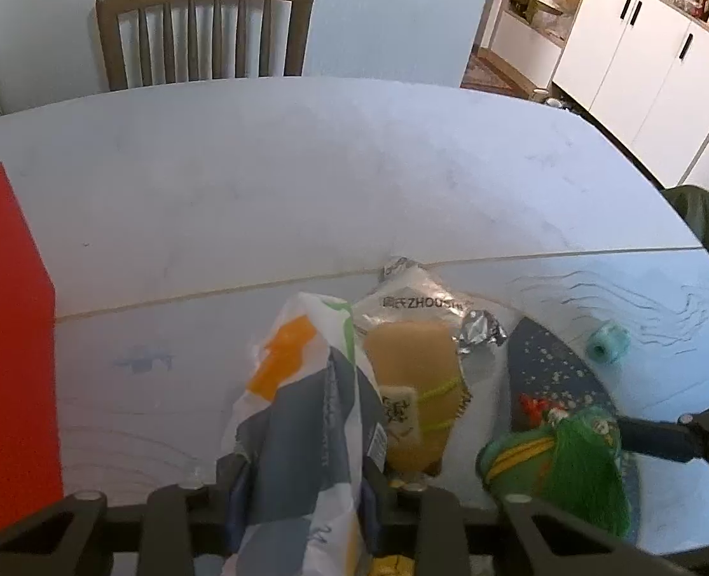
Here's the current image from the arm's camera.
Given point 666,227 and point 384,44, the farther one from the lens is point 384,44.
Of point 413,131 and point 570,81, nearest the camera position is point 413,131.
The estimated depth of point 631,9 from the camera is 1.6 meters.
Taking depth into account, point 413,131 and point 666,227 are 0.3 meters apart.
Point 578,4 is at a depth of 2.0 meters.
